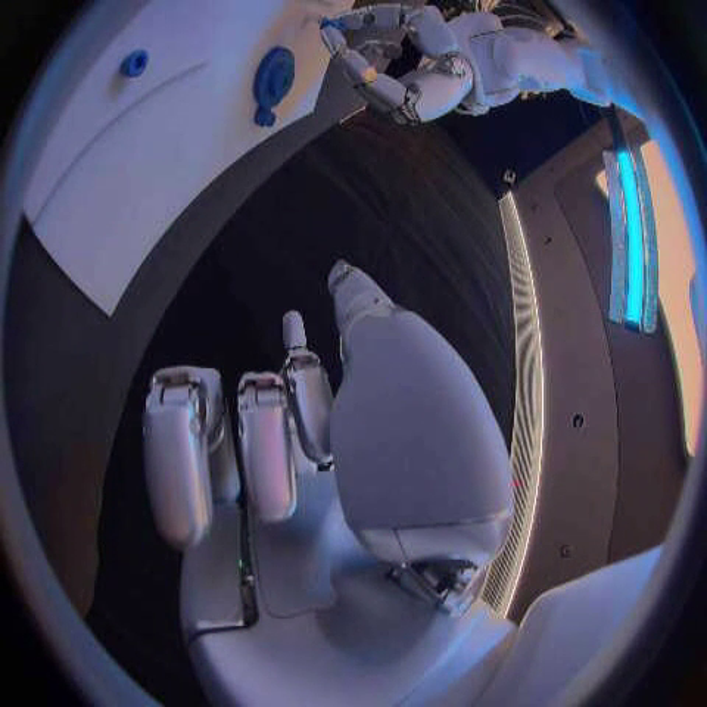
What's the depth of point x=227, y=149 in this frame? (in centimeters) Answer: That's 14.9 cm.
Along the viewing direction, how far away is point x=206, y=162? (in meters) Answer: About 0.134 m.
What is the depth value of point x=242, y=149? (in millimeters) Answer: It's roughly 171 mm from the lens.
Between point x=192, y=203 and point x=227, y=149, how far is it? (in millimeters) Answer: I'd say 61 mm.
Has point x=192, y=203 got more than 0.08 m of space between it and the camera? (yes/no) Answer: Yes
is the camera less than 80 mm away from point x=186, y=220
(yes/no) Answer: No
